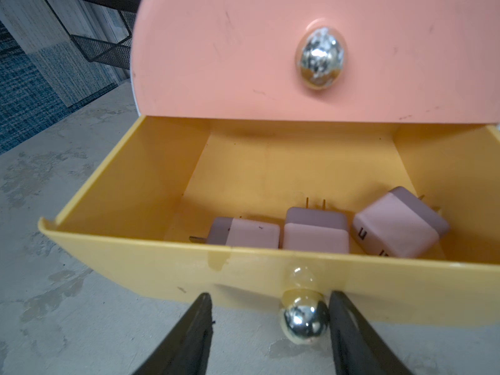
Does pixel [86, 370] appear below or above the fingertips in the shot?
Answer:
below
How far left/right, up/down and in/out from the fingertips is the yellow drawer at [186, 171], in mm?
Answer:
77 to the left, 15 up, 109 forward
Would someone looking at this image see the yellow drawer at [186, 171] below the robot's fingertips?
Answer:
no
